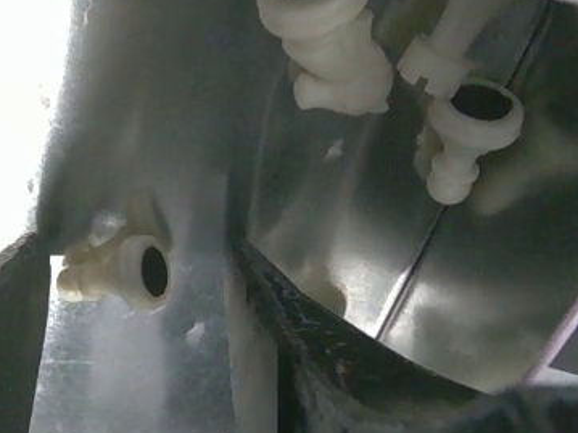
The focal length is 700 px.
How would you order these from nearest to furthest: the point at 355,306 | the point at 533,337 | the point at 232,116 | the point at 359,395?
the point at 359,395 → the point at 533,337 → the point at 232,116 → the point at 355,306

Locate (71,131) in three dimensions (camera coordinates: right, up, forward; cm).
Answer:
(-4.3, 1.7, 13.3)

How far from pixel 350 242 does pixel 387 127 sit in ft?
0.090

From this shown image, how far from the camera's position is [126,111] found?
0.434 feet

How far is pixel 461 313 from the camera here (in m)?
0.140

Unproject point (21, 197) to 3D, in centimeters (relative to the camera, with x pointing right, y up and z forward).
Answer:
(-5.7, 0.4, 14.1)

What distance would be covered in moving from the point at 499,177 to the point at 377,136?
0.076 ft

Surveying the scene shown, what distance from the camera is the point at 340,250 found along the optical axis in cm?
15.5

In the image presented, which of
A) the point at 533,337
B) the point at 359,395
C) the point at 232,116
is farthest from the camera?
the point at 232,116

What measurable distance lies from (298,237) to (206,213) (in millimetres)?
20

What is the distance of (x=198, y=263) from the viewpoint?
0.154 m

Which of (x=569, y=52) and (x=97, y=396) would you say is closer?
(x=569, y=52)

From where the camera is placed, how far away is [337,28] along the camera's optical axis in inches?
4.38

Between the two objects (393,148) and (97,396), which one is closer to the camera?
(393,148)

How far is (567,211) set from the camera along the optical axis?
0.113 metres

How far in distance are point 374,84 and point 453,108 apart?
0.56 inches

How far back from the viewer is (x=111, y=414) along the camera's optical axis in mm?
178

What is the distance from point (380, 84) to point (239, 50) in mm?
26

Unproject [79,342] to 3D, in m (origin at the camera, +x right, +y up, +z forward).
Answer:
(-0.050, -0.030, 0.164)

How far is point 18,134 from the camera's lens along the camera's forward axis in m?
0.133

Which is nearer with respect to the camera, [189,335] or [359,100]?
[359,100]

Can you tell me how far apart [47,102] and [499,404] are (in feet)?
0.364

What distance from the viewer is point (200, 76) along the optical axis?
0.130m
